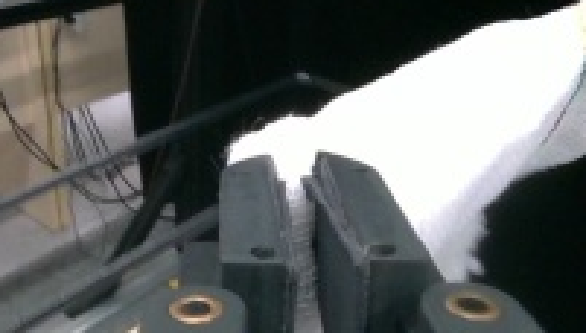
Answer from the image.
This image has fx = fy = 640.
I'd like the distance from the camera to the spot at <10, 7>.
97.0 centimetres
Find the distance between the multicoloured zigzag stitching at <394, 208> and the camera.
not found
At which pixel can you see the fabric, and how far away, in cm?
<441, 135>, 13.4 centimetres
